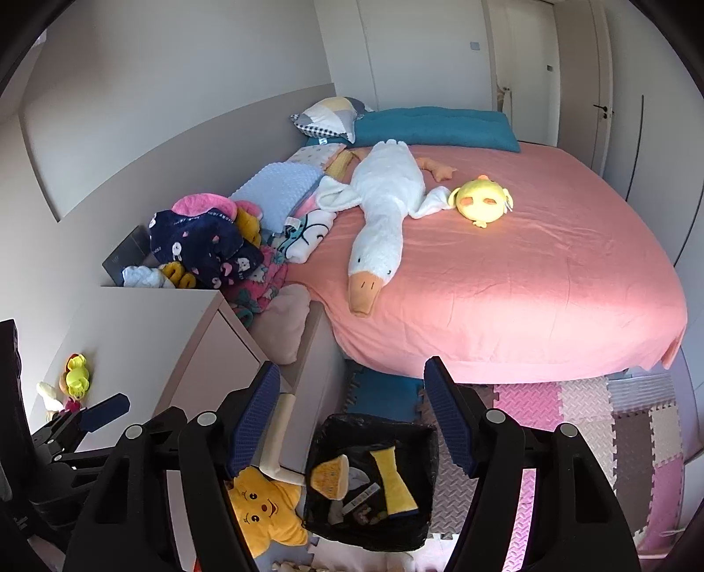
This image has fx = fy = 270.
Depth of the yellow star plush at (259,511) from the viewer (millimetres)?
About 619 mm.
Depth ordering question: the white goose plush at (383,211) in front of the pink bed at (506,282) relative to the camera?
No.
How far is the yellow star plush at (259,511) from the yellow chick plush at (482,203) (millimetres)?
Close to 1230 mm.
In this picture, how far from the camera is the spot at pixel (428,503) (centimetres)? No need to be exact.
The spot at pixel (428,503) sits about 51 cm away.
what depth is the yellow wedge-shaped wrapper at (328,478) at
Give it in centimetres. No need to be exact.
Roughly 48 cm.
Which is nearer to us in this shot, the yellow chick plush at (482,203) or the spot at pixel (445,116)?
The yellow chick plush at (482,203) is in front.
